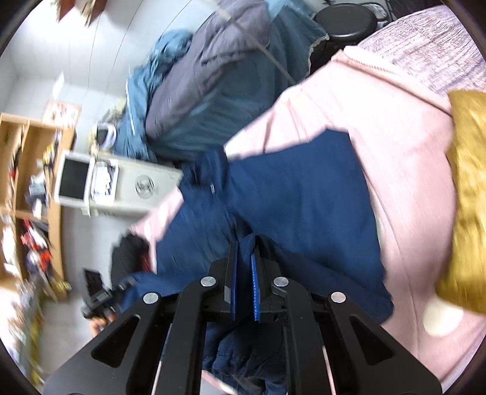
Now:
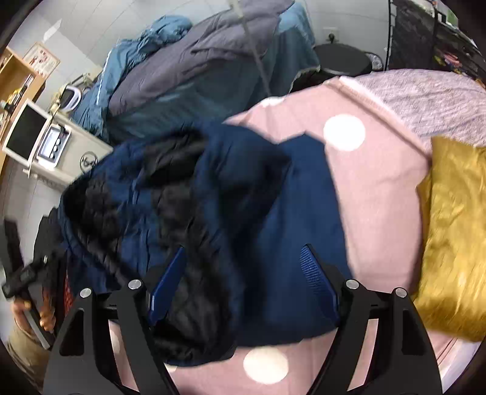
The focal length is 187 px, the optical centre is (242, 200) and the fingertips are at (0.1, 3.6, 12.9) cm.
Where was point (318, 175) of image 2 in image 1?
[345, 167]
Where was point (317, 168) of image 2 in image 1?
[343, 160]
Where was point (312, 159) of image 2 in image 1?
[337, 152]
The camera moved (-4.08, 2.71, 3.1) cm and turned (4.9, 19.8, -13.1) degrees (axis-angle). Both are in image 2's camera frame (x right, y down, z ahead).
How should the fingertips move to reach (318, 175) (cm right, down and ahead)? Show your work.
Match in image 1: (345, 167)
Lens distortion: too large to triangulate
Depth: about 22.7 cm
Right of the camera: about 9.8 cm
Down from the camera: about -3.2 cm
From the fingertips = (right, down, depth) - fingertips = (9.8, -3.2, 22.7) - (0.1, 3.6, 12.9) = (9.7, -6.8, 9.8) cm
Is that point where the fingertips would close? no
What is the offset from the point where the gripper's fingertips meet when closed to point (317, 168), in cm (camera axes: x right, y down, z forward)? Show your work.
Match in image 1: (343, 160)
Lens distortion: too large to triangulate
Depth: about 23.0 cm
Right of the camera: about 9.9 cm
Down from the camera: about -4.2 cm
From the fingertips = (right, down, depth) - fingertips = (9.9, -4.2, 23.0) - (0.1, 3.6, 12.9) = (9.8, -7.8, 10.1) cm
Is that point where the fingertips would close? no
